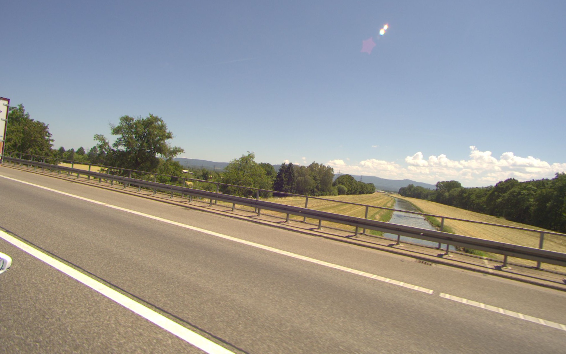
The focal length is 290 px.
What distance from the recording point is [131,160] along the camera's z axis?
56.4 metres

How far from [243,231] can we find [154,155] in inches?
2348

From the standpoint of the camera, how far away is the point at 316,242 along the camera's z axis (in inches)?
333

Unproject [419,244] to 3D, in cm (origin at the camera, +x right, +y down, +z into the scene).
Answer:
(442, 188, 950)

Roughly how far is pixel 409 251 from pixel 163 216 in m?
7.66

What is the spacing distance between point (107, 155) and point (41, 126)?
16.4 meters

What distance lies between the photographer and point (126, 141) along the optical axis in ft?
199

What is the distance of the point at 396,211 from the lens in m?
9.85

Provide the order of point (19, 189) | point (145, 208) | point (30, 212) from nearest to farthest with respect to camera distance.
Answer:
point (30, 212) → point (145, 208) → point (19, 189)

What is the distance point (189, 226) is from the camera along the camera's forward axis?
8568 millimetres

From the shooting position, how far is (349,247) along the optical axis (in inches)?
328

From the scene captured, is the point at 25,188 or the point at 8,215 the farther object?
the point at 25,188

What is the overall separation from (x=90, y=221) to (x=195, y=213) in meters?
4.17

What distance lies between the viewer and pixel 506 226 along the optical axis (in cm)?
830

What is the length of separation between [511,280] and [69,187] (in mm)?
18374

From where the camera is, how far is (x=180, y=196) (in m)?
15.6

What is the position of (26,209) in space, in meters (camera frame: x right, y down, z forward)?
(-6.97, 0.62, 7.87)

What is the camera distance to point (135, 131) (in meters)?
56.9

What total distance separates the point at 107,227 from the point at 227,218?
4.63 m

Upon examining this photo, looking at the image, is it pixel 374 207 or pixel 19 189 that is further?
pixel 19 189

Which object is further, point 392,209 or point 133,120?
point 133,120

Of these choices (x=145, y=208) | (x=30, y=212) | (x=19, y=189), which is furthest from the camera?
(x=19, y=189)

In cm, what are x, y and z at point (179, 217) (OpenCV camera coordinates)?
(-355, 105, 989)
